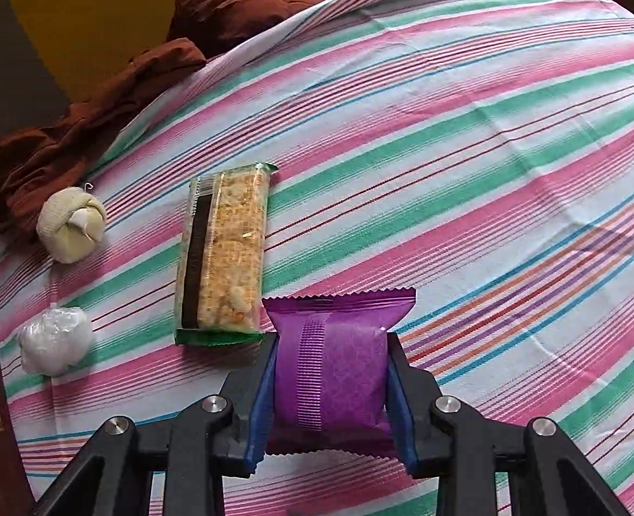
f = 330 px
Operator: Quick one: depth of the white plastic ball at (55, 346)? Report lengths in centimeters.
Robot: 16.2 centimeters
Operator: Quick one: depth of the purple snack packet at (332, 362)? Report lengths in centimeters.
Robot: 9.9 centimeters
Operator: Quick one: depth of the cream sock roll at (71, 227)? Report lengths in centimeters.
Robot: 18.9 centimeters
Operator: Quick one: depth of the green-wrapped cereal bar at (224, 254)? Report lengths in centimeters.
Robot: 16.5 centimeters
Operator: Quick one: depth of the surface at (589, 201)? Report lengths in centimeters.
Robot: 14.0 centimeters
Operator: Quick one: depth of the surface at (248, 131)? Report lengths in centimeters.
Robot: 22.0 centimeters
